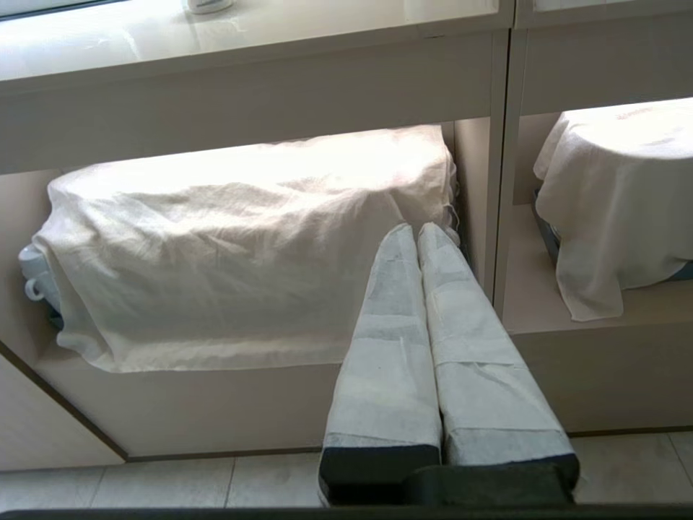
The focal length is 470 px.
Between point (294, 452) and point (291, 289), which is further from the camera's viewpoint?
point (294, 452)

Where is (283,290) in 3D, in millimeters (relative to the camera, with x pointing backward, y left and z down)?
(-802, 105, 52)

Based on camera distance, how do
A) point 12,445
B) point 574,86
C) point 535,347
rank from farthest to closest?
point 12,445, point 535,347, point 574,86

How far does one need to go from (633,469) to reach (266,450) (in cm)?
80.4

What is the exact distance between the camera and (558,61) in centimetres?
45.0

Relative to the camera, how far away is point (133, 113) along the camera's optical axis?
512mm

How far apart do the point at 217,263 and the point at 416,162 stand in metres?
0.373

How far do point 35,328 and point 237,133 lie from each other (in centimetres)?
63.8

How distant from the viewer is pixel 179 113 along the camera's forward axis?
510 mm

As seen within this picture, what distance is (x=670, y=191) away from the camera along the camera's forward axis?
655 millimetres

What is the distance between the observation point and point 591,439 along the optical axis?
0.997 meters

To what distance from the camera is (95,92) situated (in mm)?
499

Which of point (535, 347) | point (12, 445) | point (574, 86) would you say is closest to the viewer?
point (574, 86)

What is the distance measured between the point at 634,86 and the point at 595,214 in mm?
299

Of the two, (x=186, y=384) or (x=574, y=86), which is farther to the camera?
(x=186, y=384)

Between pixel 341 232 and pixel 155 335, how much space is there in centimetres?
39.6

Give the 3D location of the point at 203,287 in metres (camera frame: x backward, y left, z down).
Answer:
(-0.827, 0.246, 0.048)

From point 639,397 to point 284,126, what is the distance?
848 millimetres

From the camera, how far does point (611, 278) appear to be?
28.84 inches

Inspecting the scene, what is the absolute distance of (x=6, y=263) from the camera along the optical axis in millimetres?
840

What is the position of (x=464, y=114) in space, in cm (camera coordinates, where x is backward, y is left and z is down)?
(-49.7, -12.7, -15.6)

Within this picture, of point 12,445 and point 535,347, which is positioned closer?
point 535,347

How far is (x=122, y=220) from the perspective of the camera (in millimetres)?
841
